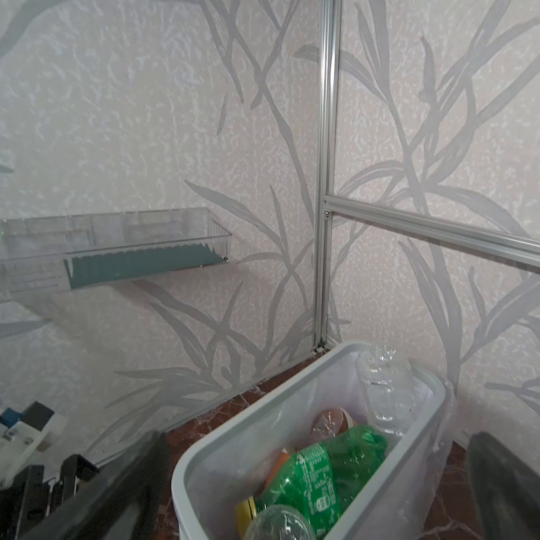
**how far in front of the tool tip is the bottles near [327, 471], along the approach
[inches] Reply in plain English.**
Around 5 inches forward.

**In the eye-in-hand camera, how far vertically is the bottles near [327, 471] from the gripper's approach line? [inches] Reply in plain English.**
A correction of 8 inches down.

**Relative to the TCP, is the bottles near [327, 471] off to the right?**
Yes.

